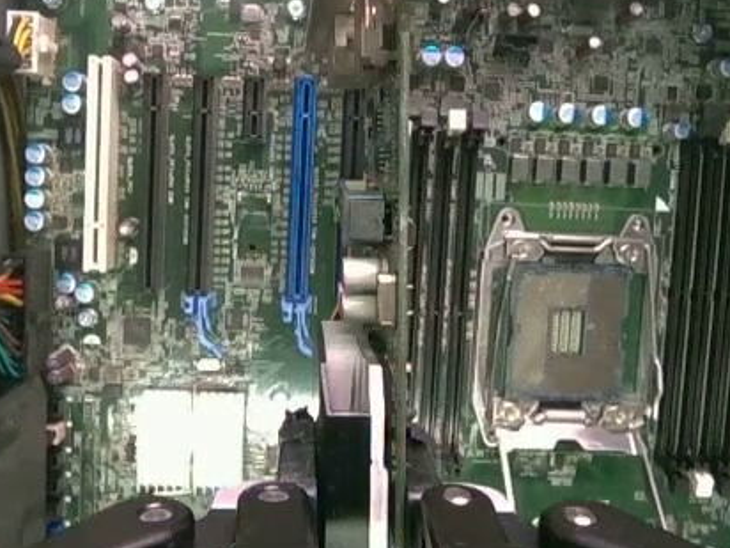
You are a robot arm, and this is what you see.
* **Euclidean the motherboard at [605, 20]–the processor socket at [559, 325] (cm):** 13.0
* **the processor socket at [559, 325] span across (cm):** 7.8
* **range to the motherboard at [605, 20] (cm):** 29.0
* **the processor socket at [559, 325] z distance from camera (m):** 0.299
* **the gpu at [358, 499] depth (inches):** 4.7
